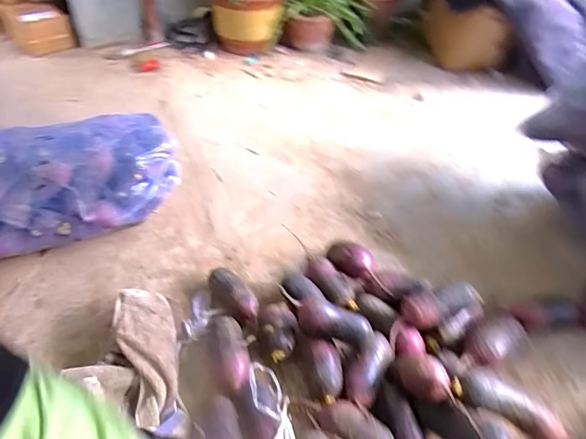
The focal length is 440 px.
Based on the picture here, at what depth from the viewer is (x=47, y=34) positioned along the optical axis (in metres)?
1.75

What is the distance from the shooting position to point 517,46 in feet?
5.00

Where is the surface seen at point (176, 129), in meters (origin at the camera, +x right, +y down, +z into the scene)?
(-0.361, -0.276, 1.307)

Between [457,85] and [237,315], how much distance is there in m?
1.13

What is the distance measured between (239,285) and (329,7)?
1.16 m

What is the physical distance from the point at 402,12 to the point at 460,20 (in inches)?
14.60

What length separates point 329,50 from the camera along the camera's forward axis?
168.3 cm

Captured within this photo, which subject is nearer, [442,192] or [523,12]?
[442,192]

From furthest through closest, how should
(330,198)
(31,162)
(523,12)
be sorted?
1. (523,12)
2. (330,198)
3. (31,162)

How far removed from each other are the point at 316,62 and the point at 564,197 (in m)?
0.92

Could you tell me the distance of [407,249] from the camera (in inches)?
39.71

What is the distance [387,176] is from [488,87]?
0.58m

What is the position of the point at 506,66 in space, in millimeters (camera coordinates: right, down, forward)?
(724, -532, 1603)

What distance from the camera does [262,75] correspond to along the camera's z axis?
1.56m

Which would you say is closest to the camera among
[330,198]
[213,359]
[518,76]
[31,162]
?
[213,359]

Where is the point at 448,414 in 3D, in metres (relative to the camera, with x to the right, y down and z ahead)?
(0.220, 0.280, 0.679)

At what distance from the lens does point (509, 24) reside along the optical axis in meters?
1.46

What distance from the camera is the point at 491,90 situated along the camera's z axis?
1.50 m

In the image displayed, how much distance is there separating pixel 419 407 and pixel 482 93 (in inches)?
44.22

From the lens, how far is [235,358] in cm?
72.5

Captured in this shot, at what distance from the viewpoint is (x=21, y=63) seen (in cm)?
153.2

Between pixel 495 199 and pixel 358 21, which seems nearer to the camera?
pixel 495 199

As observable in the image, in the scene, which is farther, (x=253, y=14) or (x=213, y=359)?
(x=253, y=14)
